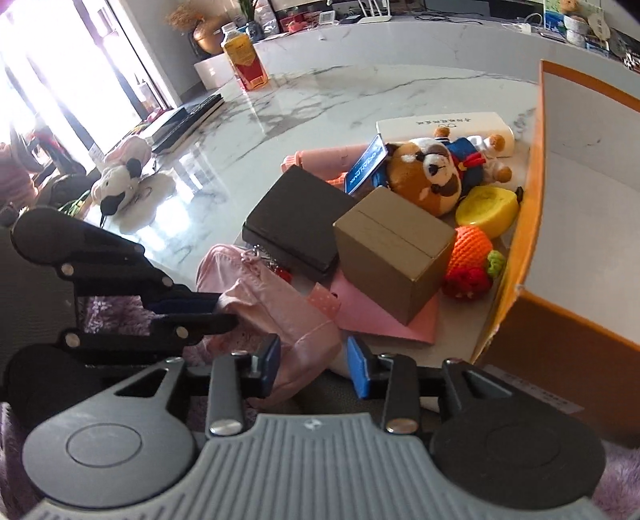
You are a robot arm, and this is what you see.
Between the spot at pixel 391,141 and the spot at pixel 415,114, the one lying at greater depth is the spot at pixel 415,114.
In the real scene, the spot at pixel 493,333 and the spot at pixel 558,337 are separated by 0.031 meters, point to point.
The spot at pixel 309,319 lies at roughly 0.167 meters from the camera.
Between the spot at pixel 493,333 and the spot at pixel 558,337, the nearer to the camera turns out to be the spot at pixel 558,337.
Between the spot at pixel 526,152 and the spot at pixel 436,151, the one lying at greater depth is the spot at pixel 526,152.
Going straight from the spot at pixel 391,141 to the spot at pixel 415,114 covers 0.138 meters.
